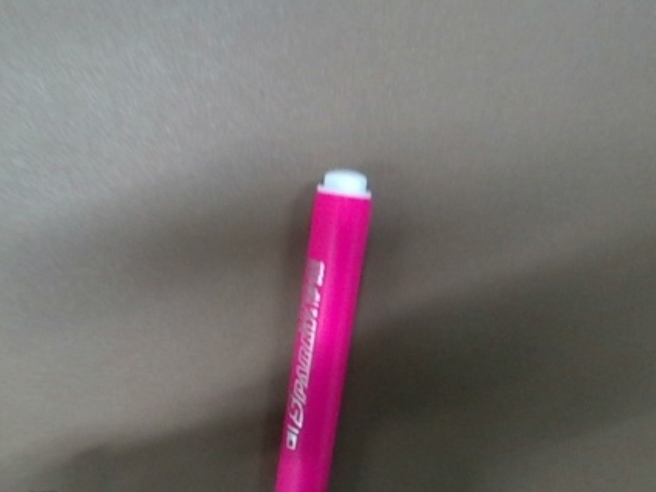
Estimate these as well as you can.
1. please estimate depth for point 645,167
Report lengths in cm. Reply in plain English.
Roughly 18.8 cm.
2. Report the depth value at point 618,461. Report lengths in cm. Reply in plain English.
Approximately 20.1 cm.
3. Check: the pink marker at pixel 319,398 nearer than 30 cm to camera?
Yep
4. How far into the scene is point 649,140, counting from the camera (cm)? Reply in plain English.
Around 18.7 cm.
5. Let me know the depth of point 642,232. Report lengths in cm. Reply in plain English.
Its depth is about 19.1 cm.
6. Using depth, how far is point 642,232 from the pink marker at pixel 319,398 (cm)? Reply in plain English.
About 11.2 cm apart.
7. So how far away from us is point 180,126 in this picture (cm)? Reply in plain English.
Estimated at 16.1 cm.
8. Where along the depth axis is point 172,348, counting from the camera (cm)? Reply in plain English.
It's about 16.9 cm away.
